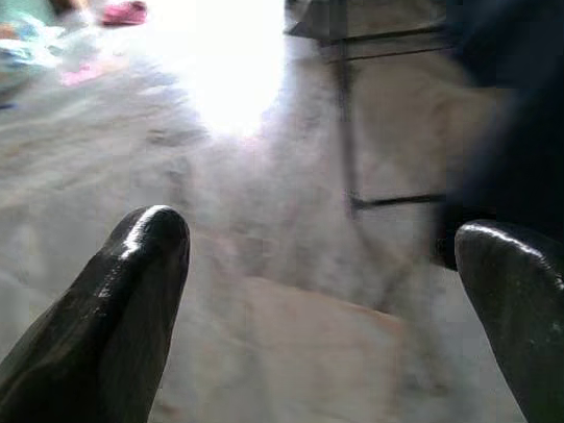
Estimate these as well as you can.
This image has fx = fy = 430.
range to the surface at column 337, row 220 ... 97.8 cm.
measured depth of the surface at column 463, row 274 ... 9.8 cm.
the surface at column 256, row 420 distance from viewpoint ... 75.4 cm.
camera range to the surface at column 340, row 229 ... 95.9 cm.
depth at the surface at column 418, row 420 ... 72.9 cm.
